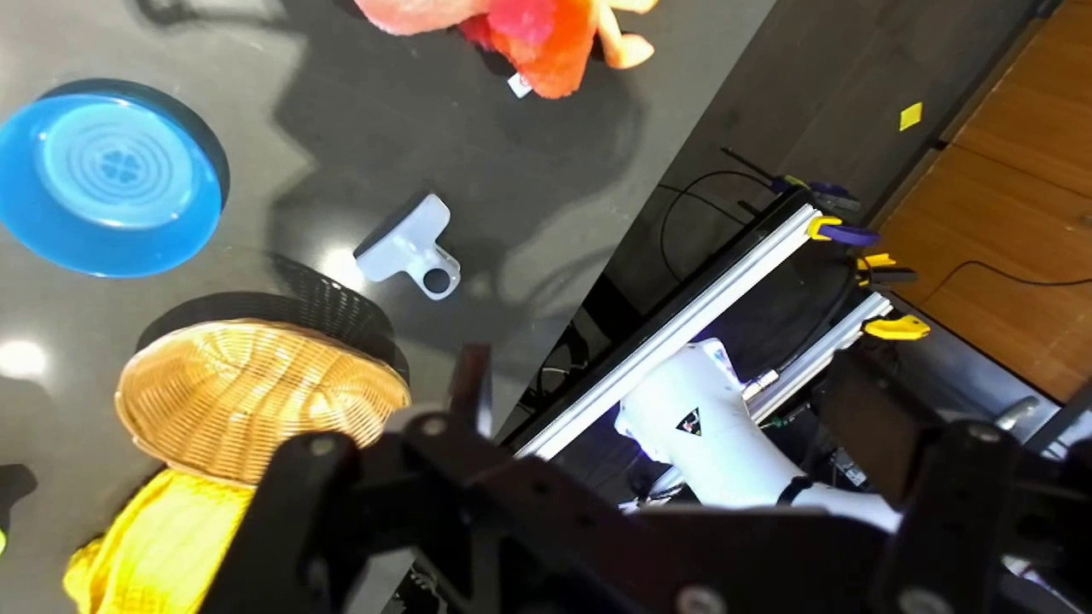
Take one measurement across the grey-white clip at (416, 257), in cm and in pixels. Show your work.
Actual size ≈ 7.9 cm
Edge pixels: (389, 218), (444, 297)
Size in the image = √((444 − 389)² + (297 − 218)²) = 96 px
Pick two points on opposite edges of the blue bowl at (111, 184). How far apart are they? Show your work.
Actual size ≈ 12.6 cm
Edge pixels: (114, 79), (114, 278)
Size in the image = 278 − 79 = 199 px
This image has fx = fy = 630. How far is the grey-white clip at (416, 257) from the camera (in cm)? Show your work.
Distance = focal length × actual size ÷ size in the image = 630 × 7.9 ÷ 96 = 51.8 cm
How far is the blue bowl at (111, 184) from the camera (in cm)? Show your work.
Distance = focal length × actual size ÷ size in the image = 630 × 12.6 ÷ 199 = 39.9 cm
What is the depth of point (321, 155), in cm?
46.0
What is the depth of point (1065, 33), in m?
1.964
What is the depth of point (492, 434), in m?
0.695
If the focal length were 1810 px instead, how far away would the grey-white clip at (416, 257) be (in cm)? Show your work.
Distance = focal length × actual size ÷ size in the image = 1810 × 7.9 ÷ 96 = 148.9 cm
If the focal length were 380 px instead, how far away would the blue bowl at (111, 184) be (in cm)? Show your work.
Distance = focal length × actual size ÷ size in the image = 380 × 12.6 ÷ 199 = 24.1 cm
